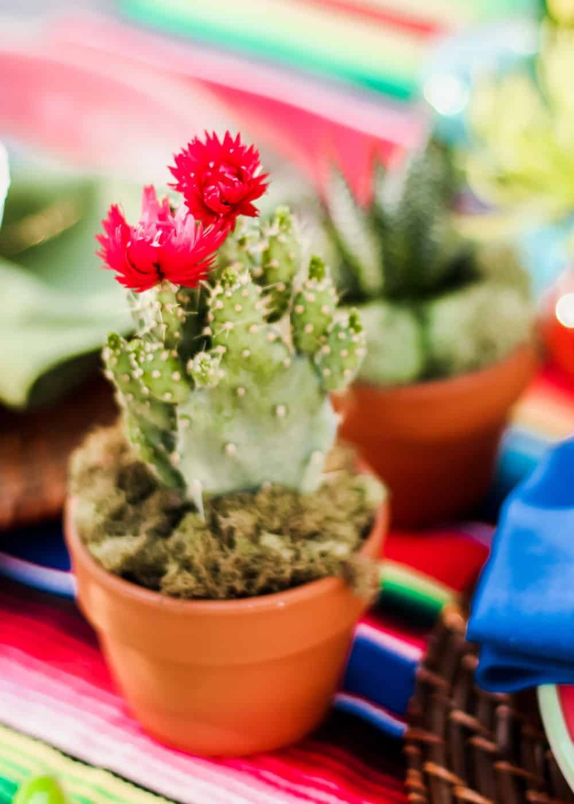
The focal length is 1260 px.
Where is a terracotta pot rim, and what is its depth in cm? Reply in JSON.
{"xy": [209, 605], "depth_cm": 32.2}
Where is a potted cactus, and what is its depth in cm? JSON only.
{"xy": [221, 472], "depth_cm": 33.2}
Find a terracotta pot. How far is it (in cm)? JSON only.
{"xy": [222, 654], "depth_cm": 32.8}
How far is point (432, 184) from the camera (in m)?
0.44
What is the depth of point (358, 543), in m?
0.34
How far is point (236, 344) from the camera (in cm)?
31.3
